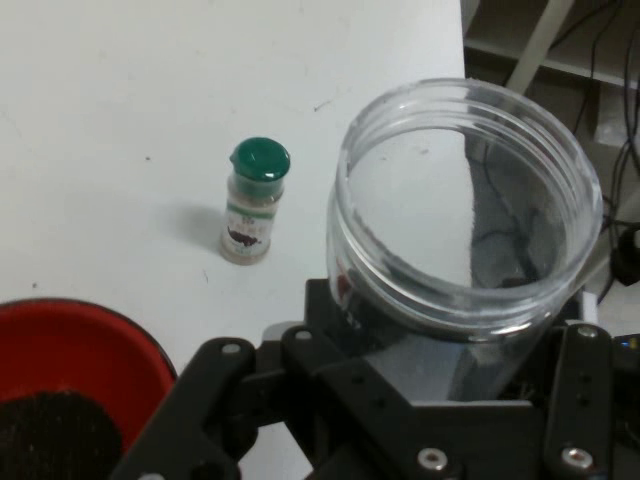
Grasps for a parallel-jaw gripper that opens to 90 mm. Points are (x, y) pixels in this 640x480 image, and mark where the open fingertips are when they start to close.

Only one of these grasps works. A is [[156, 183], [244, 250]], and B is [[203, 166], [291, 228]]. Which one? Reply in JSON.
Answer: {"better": "B", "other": "misses"}

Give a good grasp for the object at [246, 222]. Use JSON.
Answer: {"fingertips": [[212, 180], [300, 194]]}

